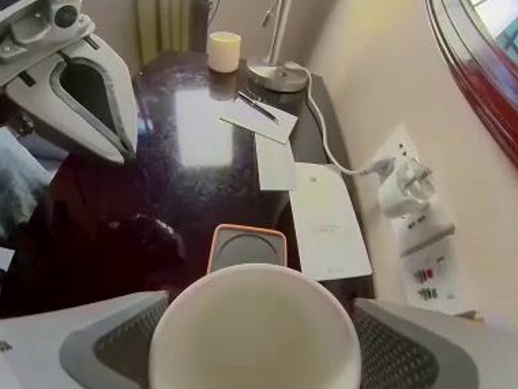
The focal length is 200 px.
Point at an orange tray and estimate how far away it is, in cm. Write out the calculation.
Pixel: (248, 246)
Opposite edges: (210, 249), (286, 249)
Apparent span = 286 − 210 = 76 px
Physical span ≈ 9.8 cm
Depth = focal length × physical span ÷ apparent span = 200 × 9.8 ÷ 76 = 25.8 cm
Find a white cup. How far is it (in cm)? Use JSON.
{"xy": [254, 361], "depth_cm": 9.0}
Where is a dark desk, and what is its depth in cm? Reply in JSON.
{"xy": [134, 182], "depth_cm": 29.5}
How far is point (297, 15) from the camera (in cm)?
78.2
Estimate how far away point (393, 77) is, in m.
0.31
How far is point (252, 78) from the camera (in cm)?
52.0
